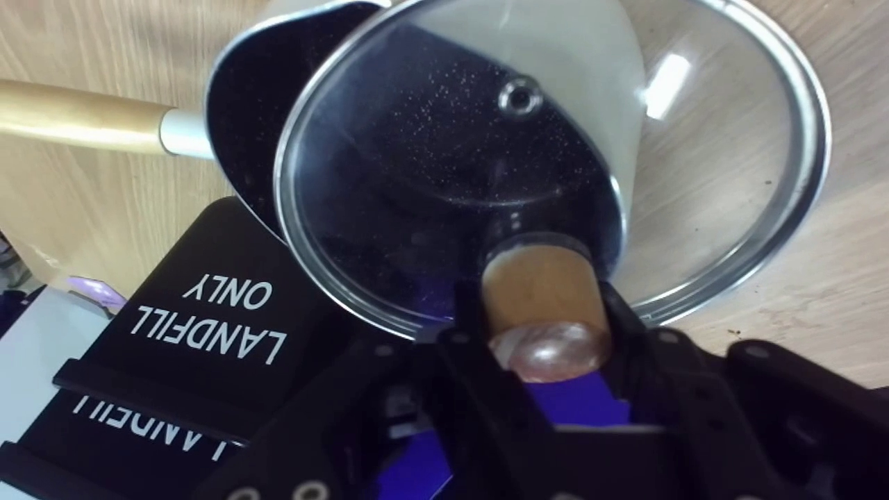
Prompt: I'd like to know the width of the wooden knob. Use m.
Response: 0.034

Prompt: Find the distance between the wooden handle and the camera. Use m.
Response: 0.229

